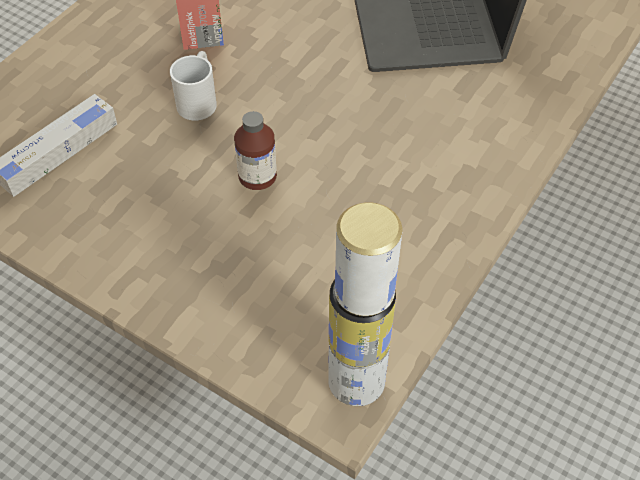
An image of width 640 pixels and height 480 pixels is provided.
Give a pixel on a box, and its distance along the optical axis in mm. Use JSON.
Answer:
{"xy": [55, 144], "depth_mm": 1363}

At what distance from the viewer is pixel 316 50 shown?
154.3cm

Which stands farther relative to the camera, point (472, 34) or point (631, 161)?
point (631, 161)

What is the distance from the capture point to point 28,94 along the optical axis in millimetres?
1481

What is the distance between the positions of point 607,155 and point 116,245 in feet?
4.484

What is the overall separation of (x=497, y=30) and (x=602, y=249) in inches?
28.26

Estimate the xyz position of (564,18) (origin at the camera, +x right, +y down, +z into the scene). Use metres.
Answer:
(0.434, -0.393, 1.593)

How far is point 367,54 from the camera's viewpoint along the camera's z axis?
1520mm

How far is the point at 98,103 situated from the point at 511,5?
0.684m

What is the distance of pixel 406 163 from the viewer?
139.3cm

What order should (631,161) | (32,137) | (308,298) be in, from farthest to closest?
(631,161) → (32,137) → (308,298)

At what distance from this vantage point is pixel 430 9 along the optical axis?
1.588 metres

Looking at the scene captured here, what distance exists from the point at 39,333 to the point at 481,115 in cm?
105.1

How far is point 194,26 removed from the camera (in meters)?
1.507

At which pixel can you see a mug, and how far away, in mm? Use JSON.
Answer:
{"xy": [197, 94], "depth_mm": 1401}

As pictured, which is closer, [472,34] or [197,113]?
[197,113]

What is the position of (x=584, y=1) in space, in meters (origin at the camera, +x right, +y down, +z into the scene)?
(0.477, -0.431, 1.620)

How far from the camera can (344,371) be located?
1.080m

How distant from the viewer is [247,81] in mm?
1499
